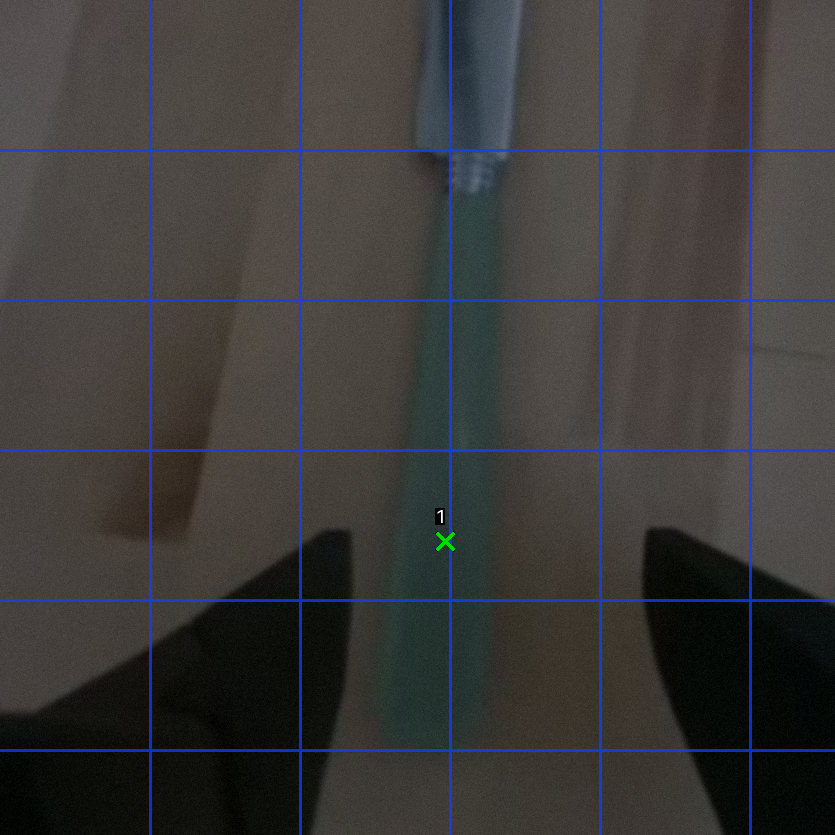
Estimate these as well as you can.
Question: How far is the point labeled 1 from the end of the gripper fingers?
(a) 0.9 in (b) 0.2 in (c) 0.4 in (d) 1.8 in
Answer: a

